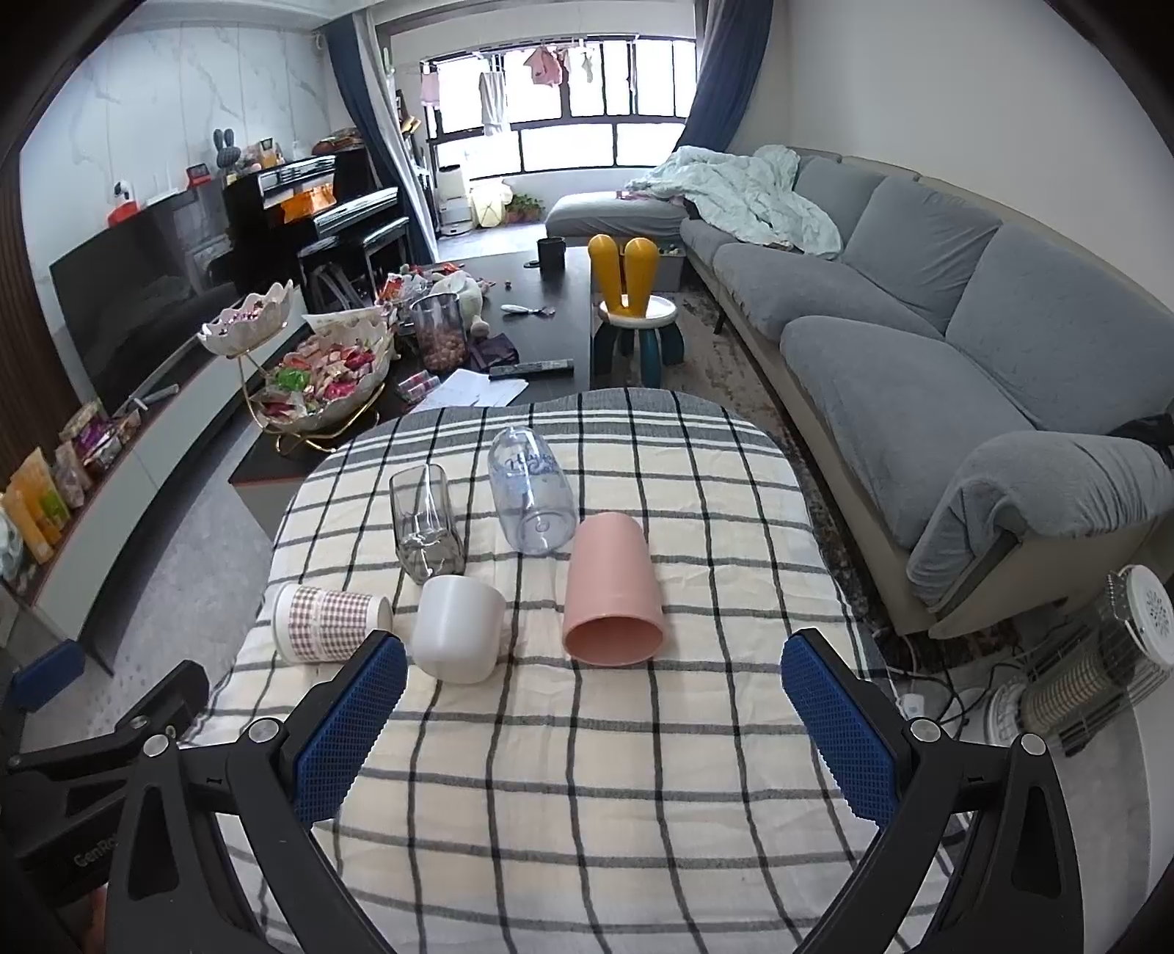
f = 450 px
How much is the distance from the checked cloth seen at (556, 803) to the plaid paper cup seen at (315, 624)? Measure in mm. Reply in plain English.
The plaid paper cup seen at (315, 624) lies at a distance from the checked cloth seen at (556, 803) of about 226 millimeters.
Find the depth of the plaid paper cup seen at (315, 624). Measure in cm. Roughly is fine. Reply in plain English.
The distance from the camera to the plaid paper cup seen at (315, 624) is 30 centimeters.
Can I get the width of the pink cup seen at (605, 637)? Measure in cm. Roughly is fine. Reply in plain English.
To grasp the pink cup seen at (605, 637), the gripper must open about 7 centimeters.
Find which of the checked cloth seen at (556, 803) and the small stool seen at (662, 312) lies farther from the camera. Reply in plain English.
Of the checked cloth seen at (556, 803) and the small stool seen at (662, 312), the one sitting further away is the small stool.
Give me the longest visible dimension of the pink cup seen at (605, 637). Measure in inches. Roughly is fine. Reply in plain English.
The longest visible dimension of the pink cup seen at (605, 637) is 5 inches.
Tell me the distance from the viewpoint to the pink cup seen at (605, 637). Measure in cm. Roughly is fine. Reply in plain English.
From the viewpoint of this photo, the pink cup seen at (605, 637) is 34 centimeters away.
